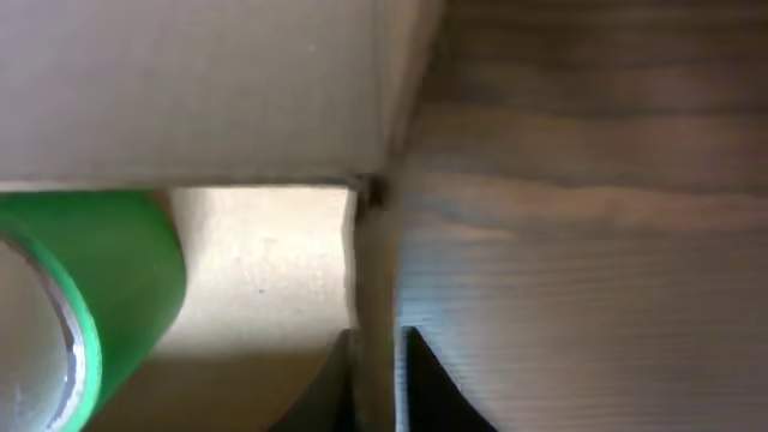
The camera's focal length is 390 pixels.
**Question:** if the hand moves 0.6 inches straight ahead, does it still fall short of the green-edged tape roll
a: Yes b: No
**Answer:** a

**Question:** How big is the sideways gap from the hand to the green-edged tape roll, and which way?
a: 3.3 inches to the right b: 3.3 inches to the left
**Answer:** b

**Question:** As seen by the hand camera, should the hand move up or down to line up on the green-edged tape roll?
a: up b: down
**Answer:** a

